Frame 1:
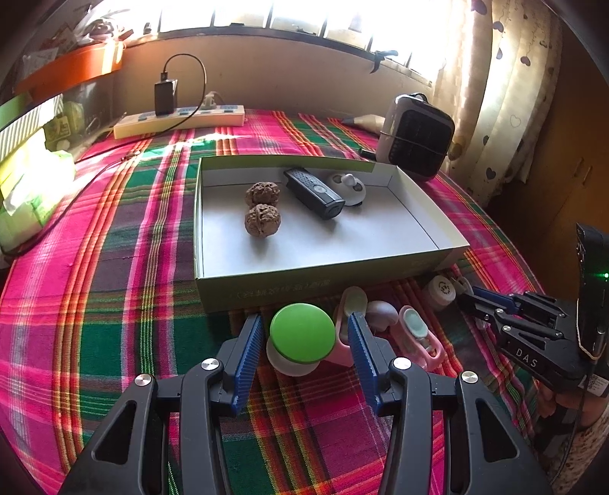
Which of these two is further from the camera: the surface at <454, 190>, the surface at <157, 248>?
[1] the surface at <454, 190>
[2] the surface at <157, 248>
1

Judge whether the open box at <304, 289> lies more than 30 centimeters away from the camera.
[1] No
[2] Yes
1

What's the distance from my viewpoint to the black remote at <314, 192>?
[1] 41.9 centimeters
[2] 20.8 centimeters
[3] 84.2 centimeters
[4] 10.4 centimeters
2

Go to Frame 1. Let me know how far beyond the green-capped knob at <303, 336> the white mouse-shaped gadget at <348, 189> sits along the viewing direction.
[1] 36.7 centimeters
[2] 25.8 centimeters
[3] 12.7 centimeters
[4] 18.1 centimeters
3

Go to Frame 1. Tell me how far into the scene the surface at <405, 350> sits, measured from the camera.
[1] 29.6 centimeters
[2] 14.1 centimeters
2

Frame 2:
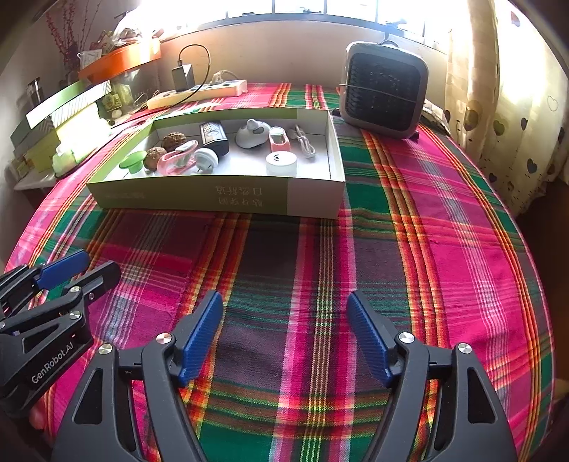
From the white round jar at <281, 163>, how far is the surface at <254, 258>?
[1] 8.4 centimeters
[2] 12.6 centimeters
1

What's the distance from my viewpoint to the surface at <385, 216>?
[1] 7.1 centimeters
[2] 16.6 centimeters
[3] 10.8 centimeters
2

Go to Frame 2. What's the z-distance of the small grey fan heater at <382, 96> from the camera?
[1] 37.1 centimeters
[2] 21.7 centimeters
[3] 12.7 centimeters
2

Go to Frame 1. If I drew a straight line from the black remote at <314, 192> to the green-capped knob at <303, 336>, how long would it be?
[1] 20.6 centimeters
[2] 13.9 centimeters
2

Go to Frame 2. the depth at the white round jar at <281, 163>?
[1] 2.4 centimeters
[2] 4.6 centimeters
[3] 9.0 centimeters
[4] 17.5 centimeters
4

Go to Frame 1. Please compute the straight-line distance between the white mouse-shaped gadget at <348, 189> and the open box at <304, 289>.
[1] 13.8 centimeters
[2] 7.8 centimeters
1

